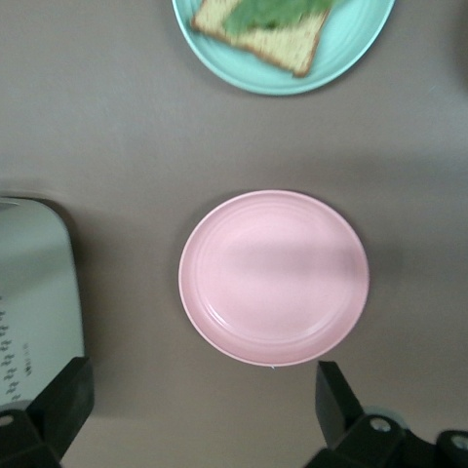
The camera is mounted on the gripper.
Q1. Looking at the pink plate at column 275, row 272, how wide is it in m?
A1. 0.202 meters

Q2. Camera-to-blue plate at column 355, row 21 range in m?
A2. 0.343 meters

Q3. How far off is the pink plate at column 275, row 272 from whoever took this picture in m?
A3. 0.418 meters

